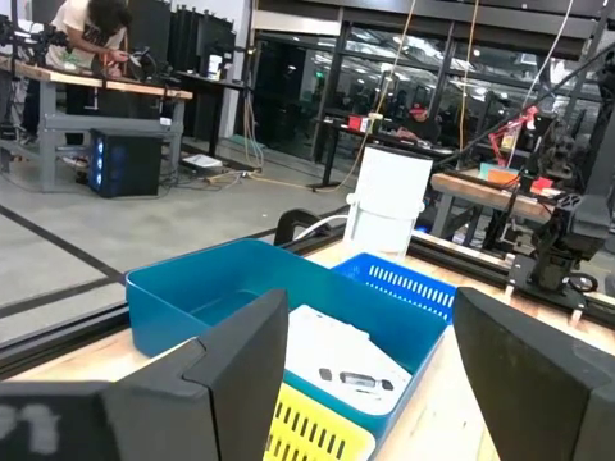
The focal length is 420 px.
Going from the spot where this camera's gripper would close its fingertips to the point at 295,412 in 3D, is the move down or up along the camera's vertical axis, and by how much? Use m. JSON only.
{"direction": "down", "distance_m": 0.102}

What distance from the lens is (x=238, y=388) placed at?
6.9 centimetres

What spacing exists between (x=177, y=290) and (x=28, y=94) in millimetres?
3402

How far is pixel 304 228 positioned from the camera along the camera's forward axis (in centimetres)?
77.4

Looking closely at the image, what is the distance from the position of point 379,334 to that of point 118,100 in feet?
11.432

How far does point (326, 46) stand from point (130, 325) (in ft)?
14.408

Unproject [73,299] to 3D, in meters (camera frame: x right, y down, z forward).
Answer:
(-1.010, 0.298, 1.862)

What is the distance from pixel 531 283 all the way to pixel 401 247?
24.4 centimetres

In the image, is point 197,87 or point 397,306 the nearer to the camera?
point 397,306

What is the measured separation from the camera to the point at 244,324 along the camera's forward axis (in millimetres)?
82

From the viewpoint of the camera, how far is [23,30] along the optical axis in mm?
2934

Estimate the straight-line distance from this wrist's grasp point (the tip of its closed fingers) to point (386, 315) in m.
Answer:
0.346

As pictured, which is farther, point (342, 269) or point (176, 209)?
point (176, 209)

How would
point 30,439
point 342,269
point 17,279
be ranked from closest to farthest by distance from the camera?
1. point 30,439
2. point 342,269
3. point 17,279

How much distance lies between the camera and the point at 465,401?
0.393 m

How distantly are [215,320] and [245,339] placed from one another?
0.389m

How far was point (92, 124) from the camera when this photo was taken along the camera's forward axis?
118.35 inches

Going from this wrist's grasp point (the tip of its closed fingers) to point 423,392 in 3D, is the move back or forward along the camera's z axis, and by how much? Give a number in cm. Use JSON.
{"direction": "forward", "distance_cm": 28.7}

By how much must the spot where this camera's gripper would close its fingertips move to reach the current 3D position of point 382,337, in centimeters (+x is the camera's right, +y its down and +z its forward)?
(6.4, 9.6, 33.5)

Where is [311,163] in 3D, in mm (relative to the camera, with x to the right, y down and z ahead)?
(57, -736, 4576)

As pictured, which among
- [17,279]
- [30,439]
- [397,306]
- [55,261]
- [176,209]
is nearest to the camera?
[30,439]

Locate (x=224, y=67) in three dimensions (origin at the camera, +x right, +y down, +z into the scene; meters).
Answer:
(-0.695, -1.388, 3.589)

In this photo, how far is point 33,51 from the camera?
2.935 m

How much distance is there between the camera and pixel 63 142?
10.206ft

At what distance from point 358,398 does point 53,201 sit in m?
3.128

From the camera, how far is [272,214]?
348.5 cm

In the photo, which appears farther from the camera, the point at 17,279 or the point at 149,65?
the point at 149,65
